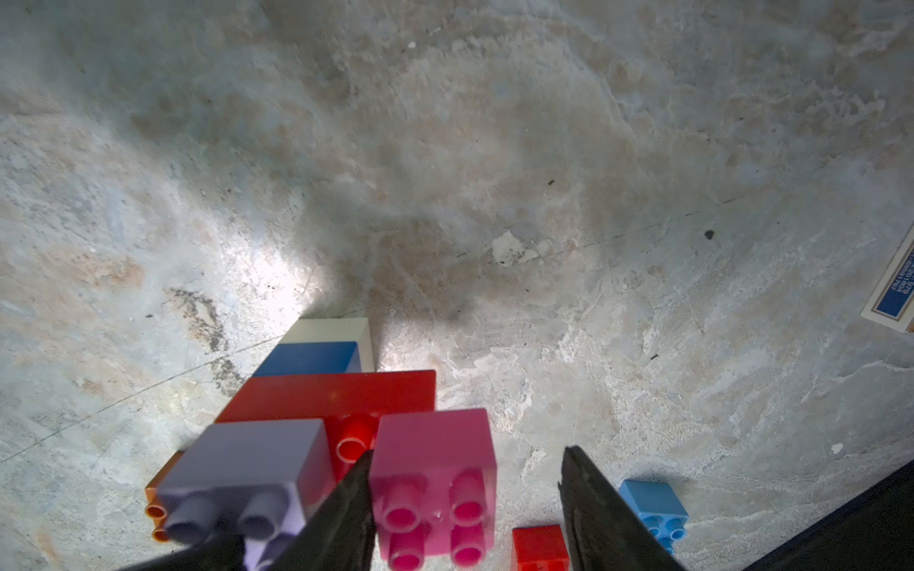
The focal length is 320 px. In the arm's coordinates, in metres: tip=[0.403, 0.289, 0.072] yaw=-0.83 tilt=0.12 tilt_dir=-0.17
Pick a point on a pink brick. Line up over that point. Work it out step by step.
Pink brick: pixel (432, 465)
Going straight down, the gripper lands at: (467, 464)
Gap right in the image ≈ -0.010 m
Gap up in the image ≈ 0.014 m
Image right, in the arm's axes = (cos(yaw), sin(yaw)) = (cos(-0.83), sin(-0.83)) = (0.675, -0.738)
Image up, in the arm's axes = (-sin(yaw), cos(yaw)) = (0.738, 0.675)
Move = gap right × image right + gap up × image up = -0.010 × (0.675, -0.738) + 0.014 × (0.738, 0.675) = (0.004, 0.017) m
New position = tip + move = (0.403, 0.289) + (0.004, 0.017) = (0.407, 0.306) m
Distance to move = √(0.004² + 0.017²) = 0.017 m
Lined up to begin with (within 0.02 m)? 0.017 < 0.02, so yes
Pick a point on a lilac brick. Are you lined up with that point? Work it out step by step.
Lilac brick: pixel (247, 459)
Going straight down, the gripper lands at: (467, 464)
Gap right in the image ≈ -0.058 m
Gap up in the image ≈ 0.011 m
Image right, in the arm's axes = (cos(yaw), sin(yaw)) = (cos(-0.83), sin(-0.83)) = (0.675, -0.738)
Image up, in the arm's axes = (-sin(yaw), cos(yaw)) = (0.738, 0.675)
Move = gap right × image right + gap up × image up = -0.058 × (0.675, -0.738) + 0.011 × (0.738, 0.675) = (-0.031, 0.050) m
New position = tip + move = (0.403, 0.289) + (-0.031, 0.050) = (0.372, 0.339) m
Distance to move = √((-0.031)² + 0.050²) = 0.059 m
Lined up (within 0.02 m)? 0.059 ≥ 0.02, so no
